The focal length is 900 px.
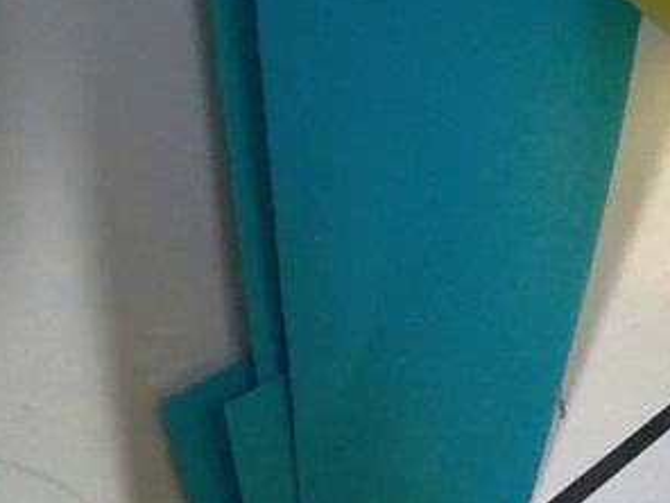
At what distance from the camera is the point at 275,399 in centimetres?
6.9

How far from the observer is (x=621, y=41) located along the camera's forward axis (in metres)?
0.09

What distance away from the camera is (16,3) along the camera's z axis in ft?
0.17

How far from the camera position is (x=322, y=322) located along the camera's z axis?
0.07m

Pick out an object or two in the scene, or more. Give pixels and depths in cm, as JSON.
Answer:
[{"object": "layered paper", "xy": [413, 259], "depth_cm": 7.4}]

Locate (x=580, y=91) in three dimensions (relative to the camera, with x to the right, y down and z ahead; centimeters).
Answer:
(2.3, -1.5, 8.3)

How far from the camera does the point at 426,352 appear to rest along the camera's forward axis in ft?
0.26

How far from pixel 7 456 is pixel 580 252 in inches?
2.20

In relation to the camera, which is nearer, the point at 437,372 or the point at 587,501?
the point at 437,372

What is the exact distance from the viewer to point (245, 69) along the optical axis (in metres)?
0.06

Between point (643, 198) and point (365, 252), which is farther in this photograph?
point (643, 198)

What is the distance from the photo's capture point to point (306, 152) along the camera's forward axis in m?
0.07

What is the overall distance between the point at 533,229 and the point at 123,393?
0.04 metres

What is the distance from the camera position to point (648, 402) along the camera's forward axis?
0.352 feet

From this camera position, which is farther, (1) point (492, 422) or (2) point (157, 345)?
(1) point (492, 422)

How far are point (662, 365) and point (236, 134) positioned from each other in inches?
2.69

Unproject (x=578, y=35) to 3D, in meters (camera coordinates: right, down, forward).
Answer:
(0.022, -0.019, 0.081)
